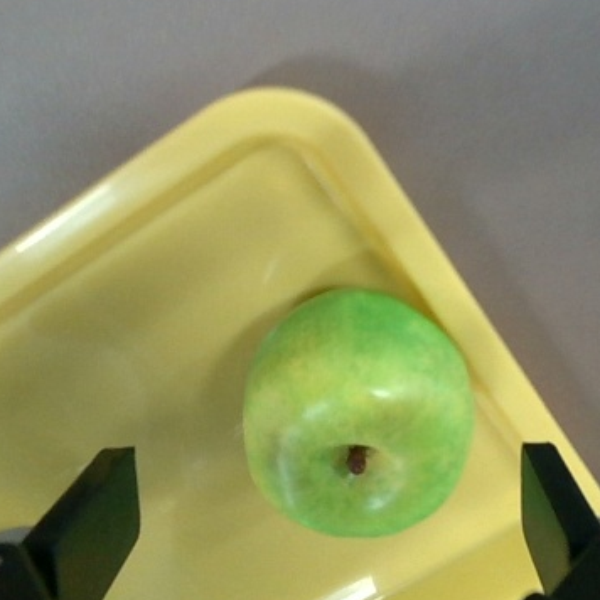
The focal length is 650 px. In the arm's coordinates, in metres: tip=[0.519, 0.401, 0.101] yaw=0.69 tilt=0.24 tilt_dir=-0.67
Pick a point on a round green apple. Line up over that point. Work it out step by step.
Round green apple: at (359, 401)
Where the gripper would land: (330, 370)
Error right in the picture ≈ 0.008 m
Error up in the picture ≈ -0.007 m
Picture right, in the arm's axes = (cos(yaw), sin(yaw)) = (cos(0.69), sin(0.69)) = (0.771, 0.637)
Picture up, in the arm's axes = (-sin(yaw), cos(yaw)) = (-0.637, 0.771)
Move = error right × picture right + error up × picture up = 0.008 × (0.771, 0.637) + (-0.007) × (-0.637, 0.771) = (0.011, 0.000) m
New position = tip + move = (0.519, 0.401) + (0.011, 0.000) = (0.530, 0.401) m
Distance to move = √(0.011² + 0.000²) = 0.011 m
Lined up before moving (within 0.02 m)? 0.011 < 0.02, so yes
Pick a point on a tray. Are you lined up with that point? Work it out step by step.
Tray: at (112, 327)
Where the gripper would land: (330, 370)
Error right in the picture ≈ -0.087 m
Error up in the picture ≈ -0.015 m (measured parallel to the ground, though from here the point appears above the landing spot)
Picture right, in the arm's axes = (cos(yaw), sin(yaw)) = (cos(0.69), sin(0.69)) = (0.771, 0.637)
Picture up, in the arm's axes = (-sin(yaw), cos(yaw)) = (-0.637, 0.771)
Move = error right × picture right + error up × picture up = -0.087 × (0.771, 0.637) + (-0.015) × (-0.637, 0.771) = (-0.058, -0.067) m
New position = tip + move = (0.519, 0.401) + (-0.058, -0.067) = (0.461, 0.334) m
Distance to move = √((-0.058)² + (-0.067)²) = 0.089 m
Lined up (within 0.02 m)? 0.089 ≥ 0.02, so no
